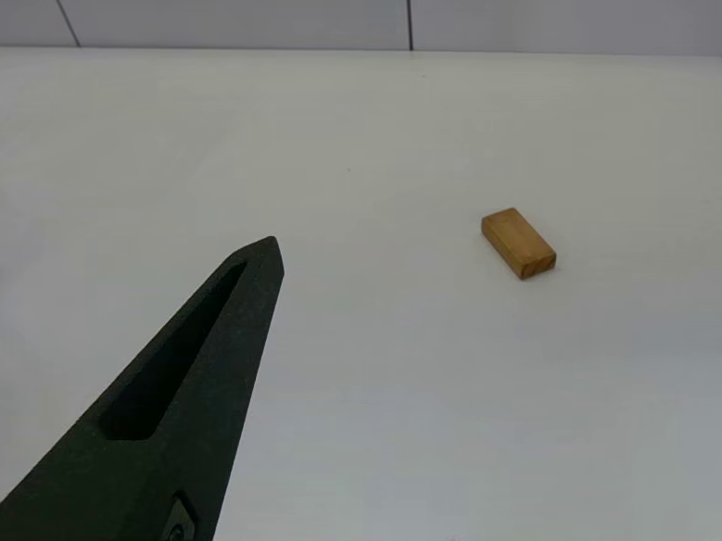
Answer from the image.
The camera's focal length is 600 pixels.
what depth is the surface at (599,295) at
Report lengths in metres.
0.393 metres
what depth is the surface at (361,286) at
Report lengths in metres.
0.428 metres
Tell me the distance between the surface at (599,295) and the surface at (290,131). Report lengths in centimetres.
34.1 centimetres
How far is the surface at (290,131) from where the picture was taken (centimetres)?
59.6 centimetres
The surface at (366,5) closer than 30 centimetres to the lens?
no
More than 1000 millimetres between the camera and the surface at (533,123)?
no
